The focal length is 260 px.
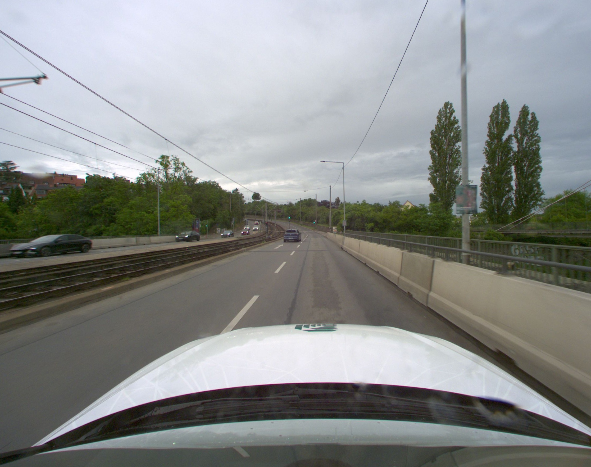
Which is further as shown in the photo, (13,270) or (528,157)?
(528,157)

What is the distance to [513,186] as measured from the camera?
4674cm

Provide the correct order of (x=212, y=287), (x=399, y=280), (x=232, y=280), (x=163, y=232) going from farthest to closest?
(x=163, y=232), (x=232, y=280), (x=212, y=287), (x=399, y=280)

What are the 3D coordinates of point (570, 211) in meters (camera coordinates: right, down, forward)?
(53.92, -4.20, 46.42)

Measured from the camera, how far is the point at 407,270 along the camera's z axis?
6095mm

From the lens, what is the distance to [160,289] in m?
6.90

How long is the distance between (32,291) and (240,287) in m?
5.63

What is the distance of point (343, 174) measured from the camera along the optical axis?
117 feet

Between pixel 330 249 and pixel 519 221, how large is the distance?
5178 centimetres

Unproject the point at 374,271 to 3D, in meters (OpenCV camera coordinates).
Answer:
(2.74, 1.28, 8.65)

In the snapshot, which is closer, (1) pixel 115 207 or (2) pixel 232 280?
(2) pixel 232 280

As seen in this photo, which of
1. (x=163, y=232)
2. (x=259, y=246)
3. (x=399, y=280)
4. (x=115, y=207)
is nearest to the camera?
(x=399, y=280)

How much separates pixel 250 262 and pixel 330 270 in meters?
4.23

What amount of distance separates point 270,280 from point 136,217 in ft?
148

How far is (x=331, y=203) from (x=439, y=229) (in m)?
24.8

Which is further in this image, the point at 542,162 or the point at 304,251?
the point at 542,162

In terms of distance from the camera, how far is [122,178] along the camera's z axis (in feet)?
182

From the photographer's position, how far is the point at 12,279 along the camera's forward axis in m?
8.26

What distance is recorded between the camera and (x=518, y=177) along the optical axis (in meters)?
47.0

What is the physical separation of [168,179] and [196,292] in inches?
2079

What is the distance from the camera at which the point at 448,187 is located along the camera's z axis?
4956cm

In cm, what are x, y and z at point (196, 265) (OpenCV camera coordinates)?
(-396, 126, 1075)

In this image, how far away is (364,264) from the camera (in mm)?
10156
